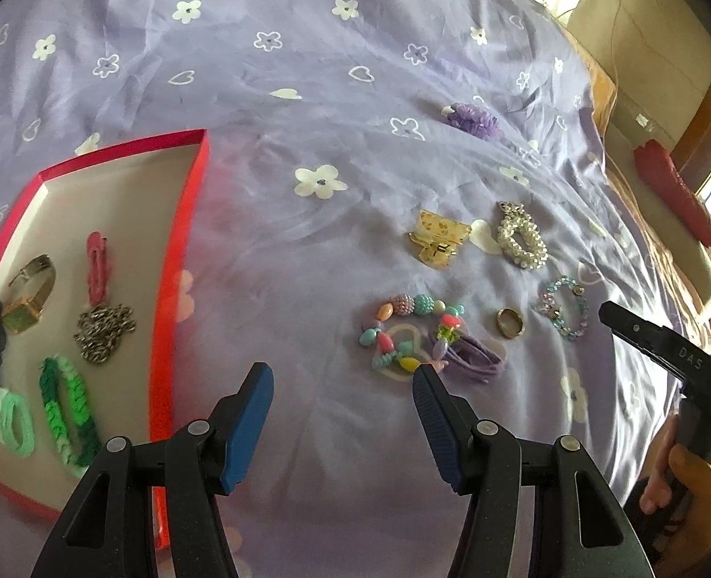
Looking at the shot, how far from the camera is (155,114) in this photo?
0.235 m

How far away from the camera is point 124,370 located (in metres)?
0.123

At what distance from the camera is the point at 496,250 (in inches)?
9.34

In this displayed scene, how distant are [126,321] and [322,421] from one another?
12.5cm

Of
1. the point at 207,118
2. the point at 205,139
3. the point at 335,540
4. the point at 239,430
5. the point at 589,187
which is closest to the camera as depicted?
the point at 239,430

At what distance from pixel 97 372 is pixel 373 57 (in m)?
0.519

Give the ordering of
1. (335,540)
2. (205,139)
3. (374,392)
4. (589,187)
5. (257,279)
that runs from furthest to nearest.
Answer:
(589,187), (205,139), (257,279), (374,392), (335,540)

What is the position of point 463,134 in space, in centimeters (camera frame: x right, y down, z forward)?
(14.2, -19.9, 33.4)

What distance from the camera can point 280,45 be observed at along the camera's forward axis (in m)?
0.320

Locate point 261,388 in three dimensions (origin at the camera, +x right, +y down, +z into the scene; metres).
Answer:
(-0.033, 0.036, 0.099)

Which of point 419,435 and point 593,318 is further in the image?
point 593,318

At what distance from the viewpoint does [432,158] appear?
0.915ft

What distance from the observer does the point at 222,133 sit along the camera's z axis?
9.37 inches

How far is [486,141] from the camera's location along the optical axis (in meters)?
0.348

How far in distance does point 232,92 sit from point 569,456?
392 mm

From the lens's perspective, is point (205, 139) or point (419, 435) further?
point (205, 139)

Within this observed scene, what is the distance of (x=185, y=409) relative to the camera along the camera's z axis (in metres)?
0.121

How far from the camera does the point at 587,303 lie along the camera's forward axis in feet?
0.737

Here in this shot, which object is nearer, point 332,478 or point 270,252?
point 332,478

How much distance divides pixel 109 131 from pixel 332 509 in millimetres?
406

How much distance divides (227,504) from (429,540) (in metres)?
0.093

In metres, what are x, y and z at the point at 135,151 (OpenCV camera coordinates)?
(-0.198, -0.127, 0.197)

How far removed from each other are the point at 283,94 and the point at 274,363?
29.4 centimetres
